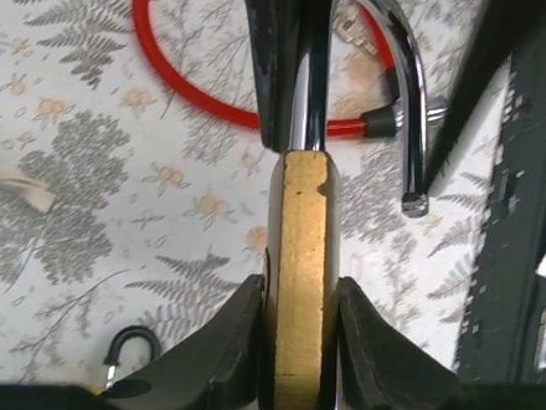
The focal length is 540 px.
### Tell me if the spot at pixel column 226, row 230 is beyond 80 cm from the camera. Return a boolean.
false

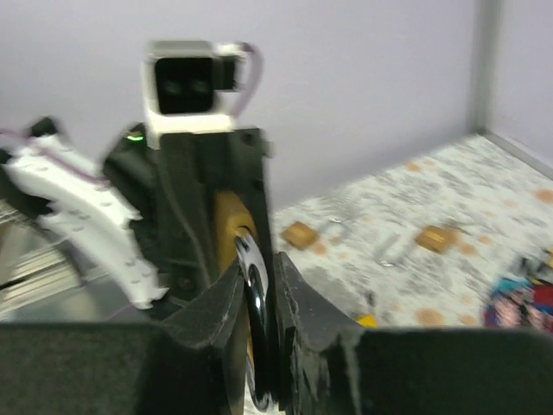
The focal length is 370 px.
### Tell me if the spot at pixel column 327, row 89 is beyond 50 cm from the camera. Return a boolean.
true

